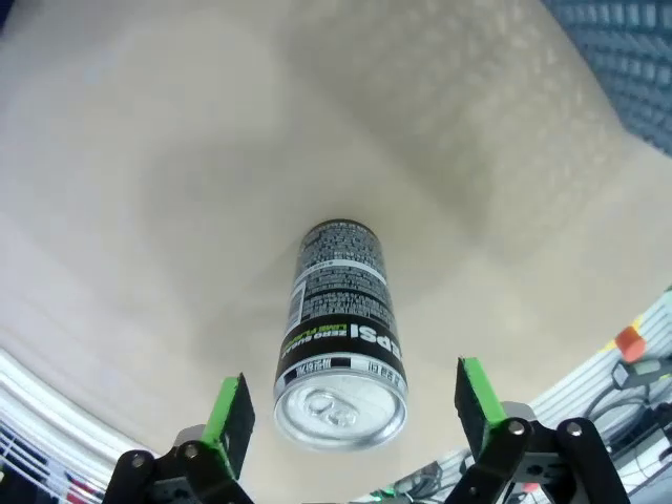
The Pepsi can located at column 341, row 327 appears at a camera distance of 14 centimeters.
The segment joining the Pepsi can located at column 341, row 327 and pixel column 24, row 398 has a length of 51 centimeters.
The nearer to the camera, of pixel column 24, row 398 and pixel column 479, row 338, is pixel column 479, row 338.
